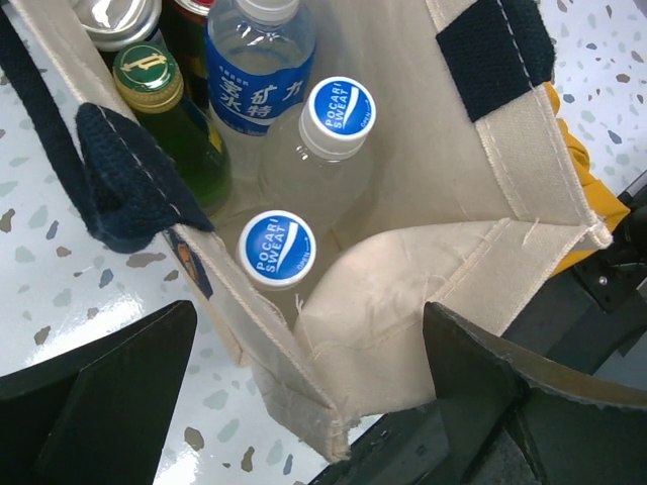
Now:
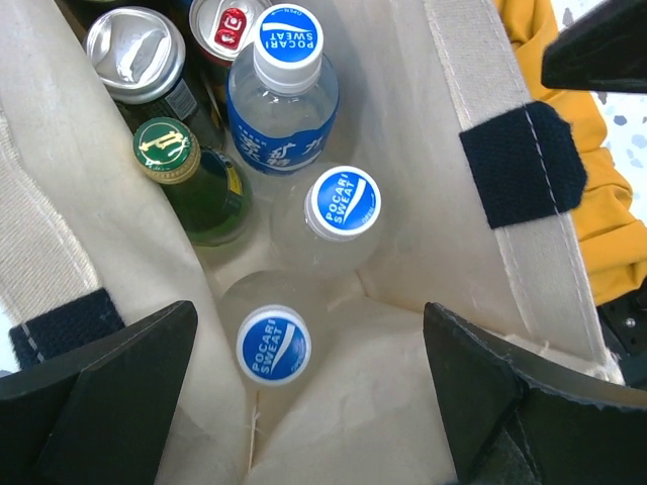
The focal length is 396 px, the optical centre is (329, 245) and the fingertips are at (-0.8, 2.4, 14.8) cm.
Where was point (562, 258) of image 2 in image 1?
[540, 130]
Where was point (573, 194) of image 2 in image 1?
[545, 66]
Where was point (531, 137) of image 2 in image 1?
[502, 19]
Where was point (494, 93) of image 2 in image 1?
out of view
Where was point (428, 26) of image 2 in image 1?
out of view
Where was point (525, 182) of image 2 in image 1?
[500, 64]
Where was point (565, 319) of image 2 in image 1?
[550, 192]
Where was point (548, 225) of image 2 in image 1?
[524, 103]
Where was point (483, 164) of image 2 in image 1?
[460, 58]
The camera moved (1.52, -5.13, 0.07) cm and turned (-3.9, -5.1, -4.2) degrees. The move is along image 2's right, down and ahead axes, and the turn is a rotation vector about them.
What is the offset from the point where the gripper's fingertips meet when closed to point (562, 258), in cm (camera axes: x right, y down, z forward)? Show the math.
In image 1: (540, 130)
Lens distortion: small
With the camera's turn undone = (540, 130) rotated by (3.9, 5.1, 4.2) degrees = (603, 111)
Disparity in y = 111 - 258 = -147 px
Pixels from centre = 111 - 245 = -134 px
Depth = (focal length * move down - pixels from centre * move ahead) / disparity = (396 * (-5.13) - (-134) * 0.07) / (-147) = (-2031.48 - (-9.38)) / (-147) = -2022.1 / (-147) = 13.8 cm
Right of the camera = (x - centre x) * depth / focal length = (562 - 329) * 13.8 / 396 = 8.1 cm
Down from the camera = (y - centre y) * depth / focal length = (258 - 245) * 13.8 / 396 = 0.5 cm
Offset = (right, down, depth) - fingertips = (8.1, 0.5, 13.8) - (-0.8, 2.4, 14.8) = (8.9, -1.9, -1.0) cm
Would the fingertips close on that exact spot? no
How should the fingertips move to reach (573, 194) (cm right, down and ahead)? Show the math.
In image 1: (545, 66)
Lens distortion: small
With the camera's turn undone = (545, 66) rotated by (3.9, 5.1, 4.2) degrees = (617, 40)
Disparity in y = 40 - 194 = -154 px
Pixels from centre = 40 - 245 = -205 px
Depth = (focal length * move down - pixels from centre * move ahead) / disparity = (396 * (-5.13) - (-205) * 0.07) / (-154) = (-2031.48 - (-14.35)) / (-154) = -2017.13 / (-154) = 13.1 cm
Right of the camera = (x - centre x) * depth / focal length = (573 - 329) * 13.1 / 396 = 8.1 cm
Down from the camera = (y - centre y) * depth / focal length = (194 - 245) * 13.1 / 396 = -1.7 cm
Offset = (right, down, depth) - fingertips = (8.1, -1.7, 13.1) - (-0.8, 2.4, 14.8) = (8.9, -4.1, -1.7) cm
Would the fingertips close on that exact spot? no
